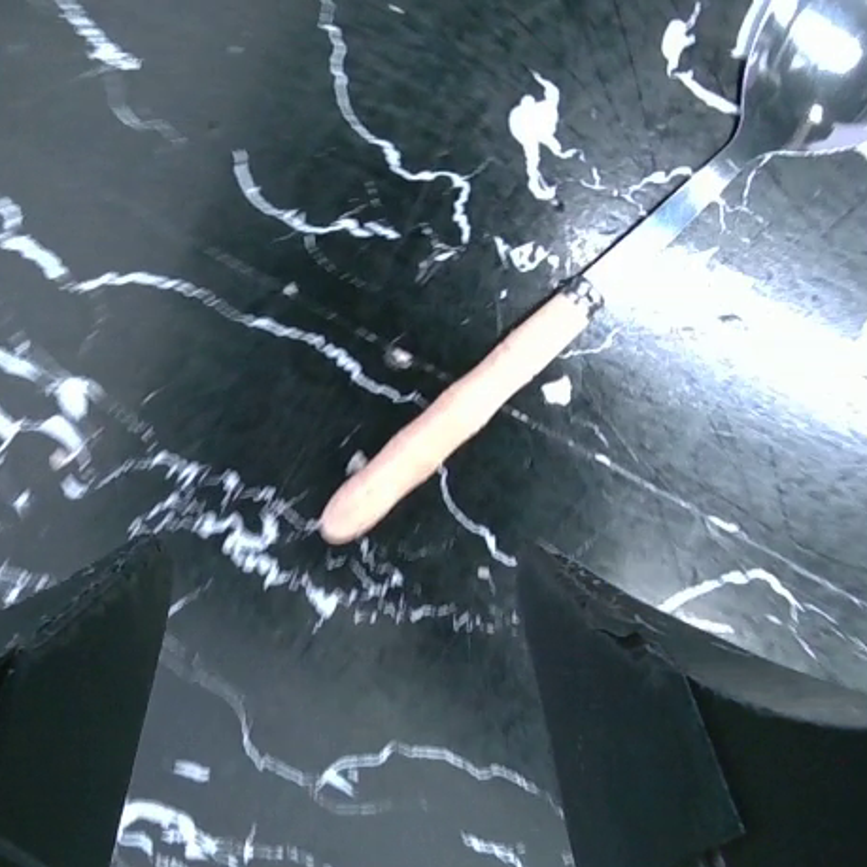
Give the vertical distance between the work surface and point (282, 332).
0.000 meters

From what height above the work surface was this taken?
0.167 meters

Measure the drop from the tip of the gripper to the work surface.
0.030 meters

